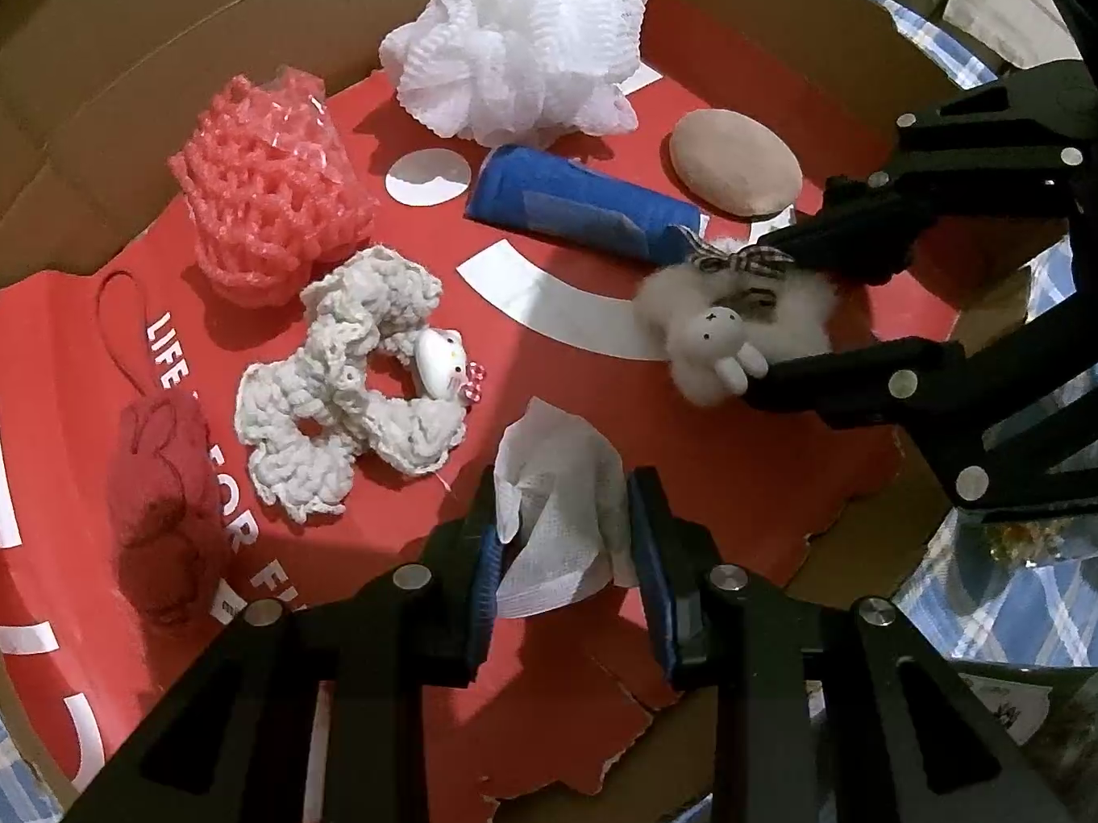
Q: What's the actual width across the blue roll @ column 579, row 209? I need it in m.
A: Approximately 0.026 m
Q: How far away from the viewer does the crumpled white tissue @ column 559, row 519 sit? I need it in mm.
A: Approximately 99 mm
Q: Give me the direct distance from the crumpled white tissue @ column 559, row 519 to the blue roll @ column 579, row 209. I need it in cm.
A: Approximately 9.5 cm
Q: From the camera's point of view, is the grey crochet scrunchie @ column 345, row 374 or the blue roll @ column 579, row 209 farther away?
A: The blue roll
